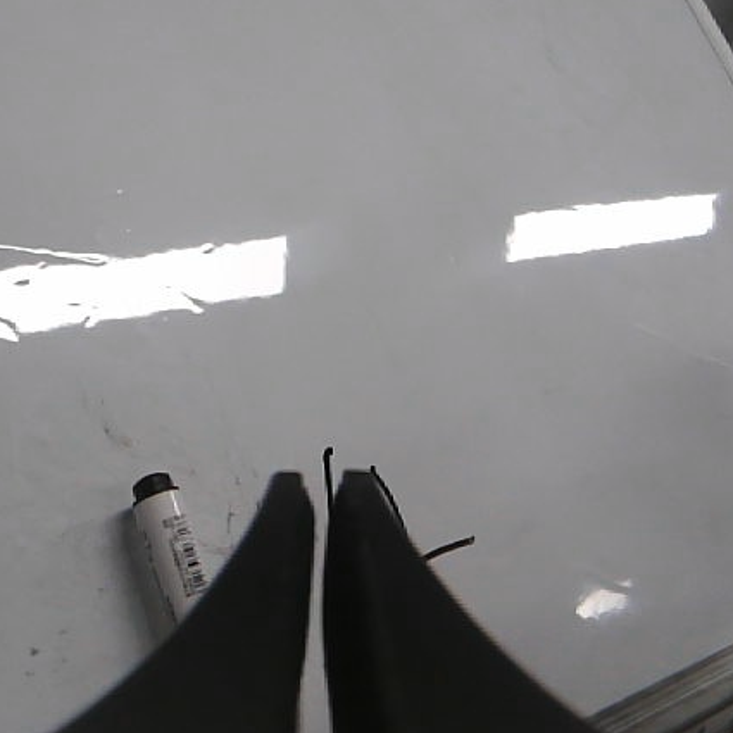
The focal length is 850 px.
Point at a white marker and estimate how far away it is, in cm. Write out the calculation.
Pixel: (157, 511)
Edges: (145, 554), (194, 537)
Size in the image = √((194 − 145)² + (554 − 537)²) = 52 px
True size ≈ 1.6 cm
Distance from the camera = focal length × true size ÷ size in the image = 850 × 1.6 ÷ 52 = 26.2 cm
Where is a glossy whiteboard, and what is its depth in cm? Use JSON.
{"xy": [211, 197], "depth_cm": 36.5}
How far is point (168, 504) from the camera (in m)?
0.28
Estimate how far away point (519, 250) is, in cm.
44.2
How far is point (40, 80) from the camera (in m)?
0.35
